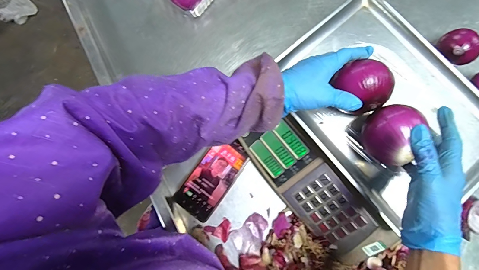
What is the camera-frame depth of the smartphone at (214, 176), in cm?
48.5
